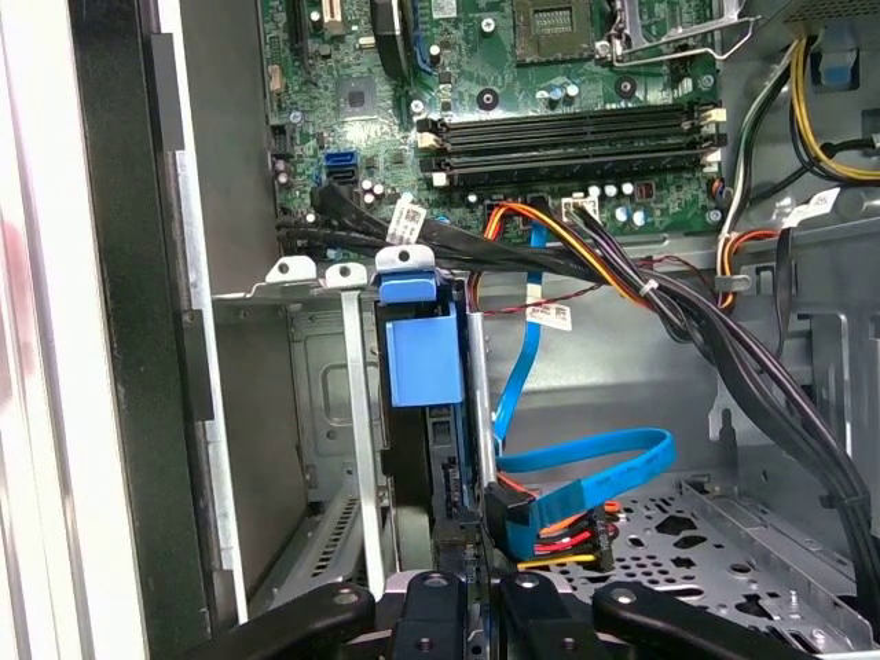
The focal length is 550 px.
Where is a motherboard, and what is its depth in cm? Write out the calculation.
Pixel: (457, 106)
Edges: (268, 117), (722, 117)
Size in pixels = 722 - 268 = 454 px
Physical size ≈ 24.0 cm
Distance from the camera = focal length * physical size / size in pixels = 550 * 24.0 / 454 = 29.1 cm
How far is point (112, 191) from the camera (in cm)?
14.6
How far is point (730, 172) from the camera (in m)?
0.302
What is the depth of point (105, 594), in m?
0.337
